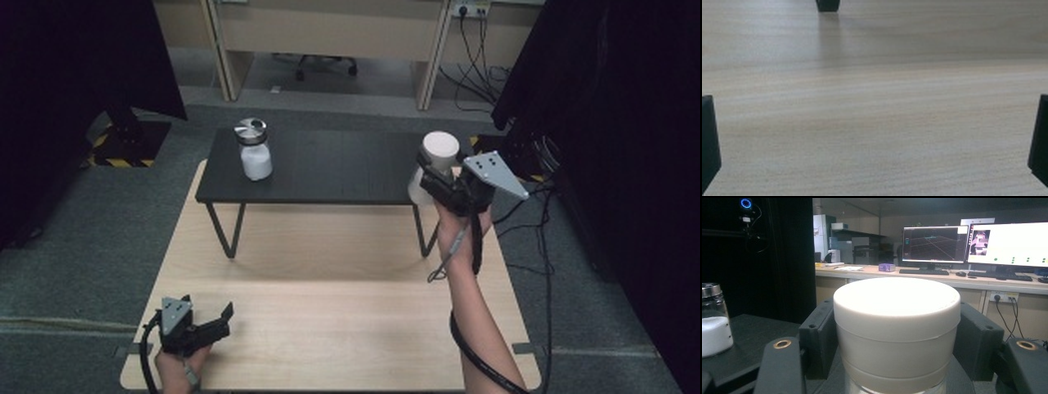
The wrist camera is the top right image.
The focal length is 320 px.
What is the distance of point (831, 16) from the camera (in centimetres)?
31.1

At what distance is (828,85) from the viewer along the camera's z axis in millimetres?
247

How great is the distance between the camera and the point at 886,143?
8.60 inches

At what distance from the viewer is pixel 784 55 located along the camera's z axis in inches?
10.29

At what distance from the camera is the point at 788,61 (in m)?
0.26

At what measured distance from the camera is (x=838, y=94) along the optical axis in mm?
242

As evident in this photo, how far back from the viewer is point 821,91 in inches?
9.49

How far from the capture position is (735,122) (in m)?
0.21

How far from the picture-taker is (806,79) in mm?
247
